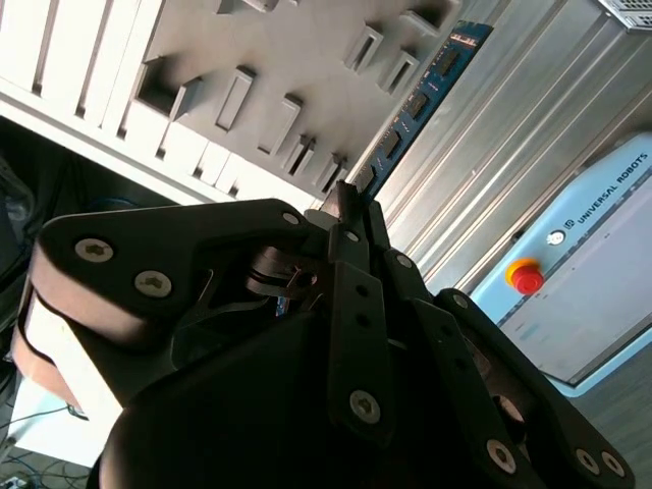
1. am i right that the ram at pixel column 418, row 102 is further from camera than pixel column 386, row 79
Nope
